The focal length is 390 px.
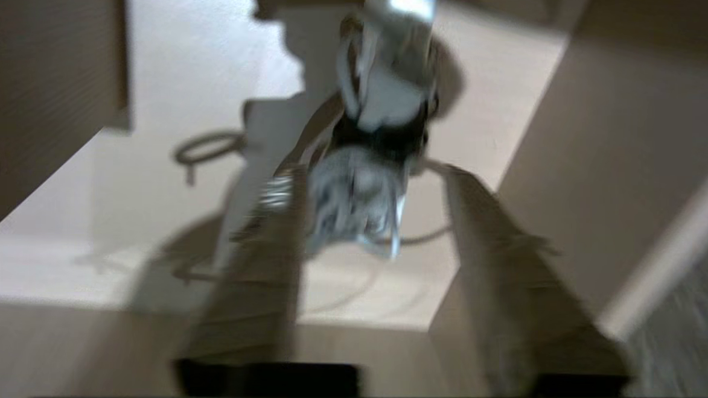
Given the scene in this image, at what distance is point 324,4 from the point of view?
0.206m

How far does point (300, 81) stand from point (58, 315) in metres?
0.247

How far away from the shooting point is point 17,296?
0.270m

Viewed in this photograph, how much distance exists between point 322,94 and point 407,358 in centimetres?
22.1

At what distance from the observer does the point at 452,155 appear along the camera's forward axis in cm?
25.3

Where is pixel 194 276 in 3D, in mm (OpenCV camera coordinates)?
(-119, 58, 282)

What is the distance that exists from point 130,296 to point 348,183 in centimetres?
21.0

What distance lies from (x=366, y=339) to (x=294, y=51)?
0.230 meters

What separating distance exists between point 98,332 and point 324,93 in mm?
236

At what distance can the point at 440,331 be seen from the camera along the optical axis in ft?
1.069

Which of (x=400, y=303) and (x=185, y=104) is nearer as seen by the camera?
(x=185, y=104)

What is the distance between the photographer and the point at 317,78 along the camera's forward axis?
0.739 ft

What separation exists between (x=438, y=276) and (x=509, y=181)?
0.098 m

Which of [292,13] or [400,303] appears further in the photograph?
[400,303]

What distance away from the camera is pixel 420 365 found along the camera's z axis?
0.315 m

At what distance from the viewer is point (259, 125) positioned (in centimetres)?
23.4

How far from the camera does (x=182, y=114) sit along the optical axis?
225mm

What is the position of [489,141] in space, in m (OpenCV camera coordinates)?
(0.087, -0.037, 0.251)

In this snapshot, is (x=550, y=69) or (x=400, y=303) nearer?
(x=550, y=69)

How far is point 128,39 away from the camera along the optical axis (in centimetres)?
20.2

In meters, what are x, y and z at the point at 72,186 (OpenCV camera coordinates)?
(-0.178, -0.008, 0.237)
